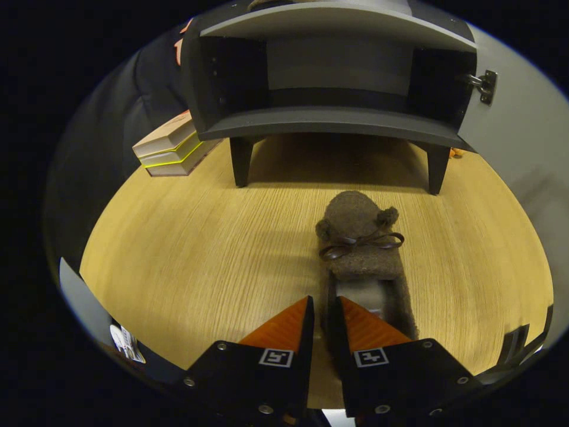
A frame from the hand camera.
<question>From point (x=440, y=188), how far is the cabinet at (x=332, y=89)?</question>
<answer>304 millimetres.</answer>
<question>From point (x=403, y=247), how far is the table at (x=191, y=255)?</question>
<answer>248 millimetres.</answer>
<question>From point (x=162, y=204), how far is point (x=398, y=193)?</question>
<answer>388 millimetres.</answer>
